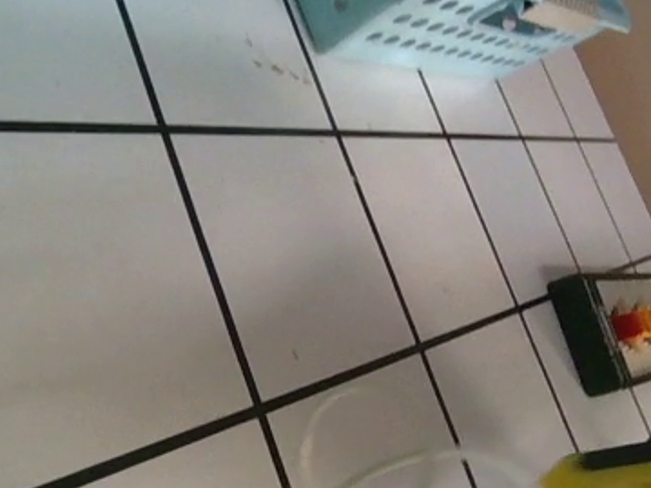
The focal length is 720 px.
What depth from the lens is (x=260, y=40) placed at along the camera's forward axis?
0.306 meters

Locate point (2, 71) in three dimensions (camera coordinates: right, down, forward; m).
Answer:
(-0.095, -0.051, 0.203)

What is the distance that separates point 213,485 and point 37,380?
0.200ft

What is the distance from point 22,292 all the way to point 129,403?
42 millimetres

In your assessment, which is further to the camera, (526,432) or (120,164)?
(526,432)

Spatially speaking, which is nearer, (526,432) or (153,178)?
(153,178)

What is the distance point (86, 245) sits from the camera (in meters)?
0.202

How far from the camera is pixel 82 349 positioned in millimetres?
189

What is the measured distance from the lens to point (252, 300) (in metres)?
0.244

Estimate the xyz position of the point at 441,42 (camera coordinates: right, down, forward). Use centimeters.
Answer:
(5.7, -10.0, 36.8)

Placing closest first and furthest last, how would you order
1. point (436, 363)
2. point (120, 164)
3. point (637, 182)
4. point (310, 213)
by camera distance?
point (120, 164) → point (310, 213) → point (436, 363) → point (637, 182)

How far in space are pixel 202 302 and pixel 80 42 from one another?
94mm

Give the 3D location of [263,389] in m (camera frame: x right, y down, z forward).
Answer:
(-0.020, 0.047, 0.233)

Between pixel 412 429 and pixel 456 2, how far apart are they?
182 millimetres

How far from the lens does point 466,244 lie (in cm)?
37.2

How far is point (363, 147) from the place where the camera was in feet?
1.097

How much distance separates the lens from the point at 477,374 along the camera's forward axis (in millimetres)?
332

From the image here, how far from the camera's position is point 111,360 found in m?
0.195

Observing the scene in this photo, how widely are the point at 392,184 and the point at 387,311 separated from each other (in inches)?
2.73

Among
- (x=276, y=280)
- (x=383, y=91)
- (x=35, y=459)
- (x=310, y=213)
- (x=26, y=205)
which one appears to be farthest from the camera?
(x=383, y=91)

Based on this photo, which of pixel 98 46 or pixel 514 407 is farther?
pixel 514 407

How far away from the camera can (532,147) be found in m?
0.488

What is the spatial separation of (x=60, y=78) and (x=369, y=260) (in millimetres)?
144
